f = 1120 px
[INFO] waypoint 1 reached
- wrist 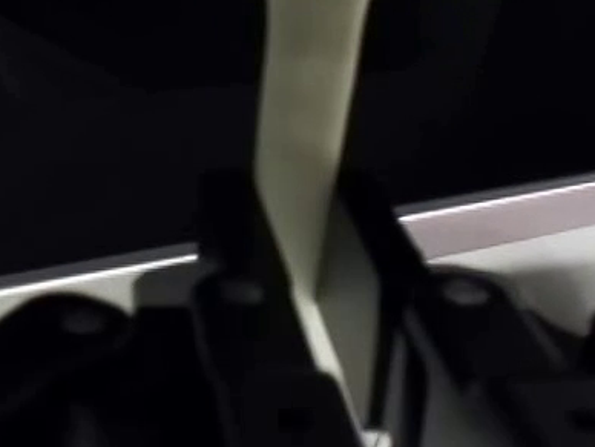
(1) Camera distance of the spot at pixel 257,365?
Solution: about 11.1 centimetres
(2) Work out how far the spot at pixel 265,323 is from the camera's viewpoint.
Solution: about 12.5 centimetres
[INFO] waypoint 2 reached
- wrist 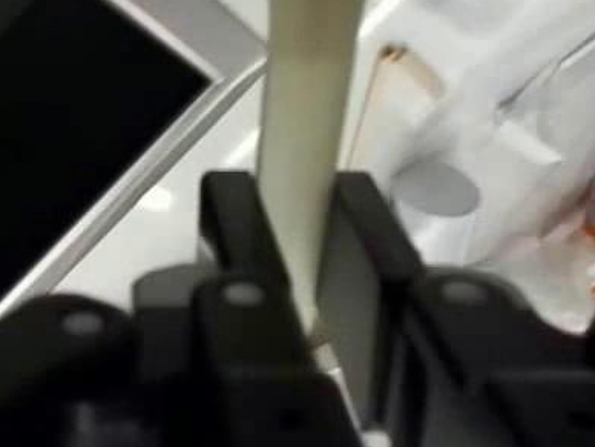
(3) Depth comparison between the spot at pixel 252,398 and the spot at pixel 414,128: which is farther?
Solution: the spot at pixel 414,128
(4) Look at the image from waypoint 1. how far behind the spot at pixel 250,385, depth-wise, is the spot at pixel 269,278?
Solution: about 3.1 centimetres
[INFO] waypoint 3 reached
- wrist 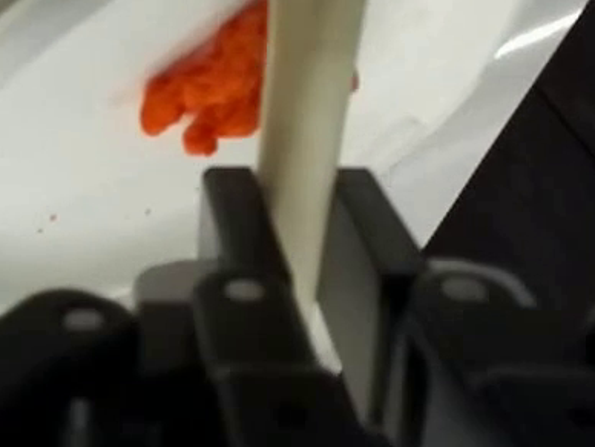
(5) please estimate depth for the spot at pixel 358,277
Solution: about 15.2 centimetres
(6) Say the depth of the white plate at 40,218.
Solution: about 23.0 centimetres
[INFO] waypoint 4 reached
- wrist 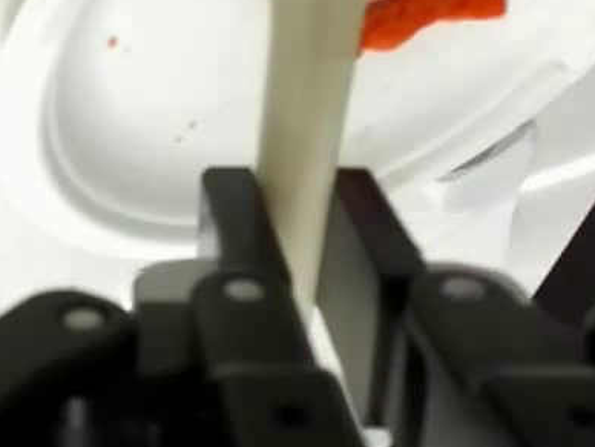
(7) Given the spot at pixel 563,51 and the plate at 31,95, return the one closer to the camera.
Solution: the plate at 31,95
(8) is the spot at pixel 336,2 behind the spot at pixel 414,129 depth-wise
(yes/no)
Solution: no
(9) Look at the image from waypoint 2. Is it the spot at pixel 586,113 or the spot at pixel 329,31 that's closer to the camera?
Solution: the spot at pixel 329,31
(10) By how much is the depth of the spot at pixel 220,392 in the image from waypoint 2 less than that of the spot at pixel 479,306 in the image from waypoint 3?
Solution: 3.0 centimetres
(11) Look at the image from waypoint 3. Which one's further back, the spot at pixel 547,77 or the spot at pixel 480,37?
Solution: the spot at pixel 547,77
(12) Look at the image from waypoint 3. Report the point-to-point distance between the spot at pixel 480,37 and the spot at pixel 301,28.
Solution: about 9.6 centimetres
